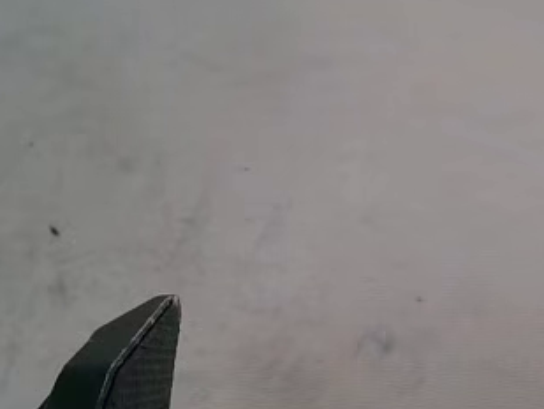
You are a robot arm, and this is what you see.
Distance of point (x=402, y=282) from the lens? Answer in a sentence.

Its depth is about 183 mm.

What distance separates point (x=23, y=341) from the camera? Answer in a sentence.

Point (x=23, y=341) sits about 170 mm away.

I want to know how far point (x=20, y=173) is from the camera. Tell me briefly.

Depth: 206 mm.

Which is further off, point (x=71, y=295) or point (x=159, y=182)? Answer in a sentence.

Point (x=159, y=182) is deeper.

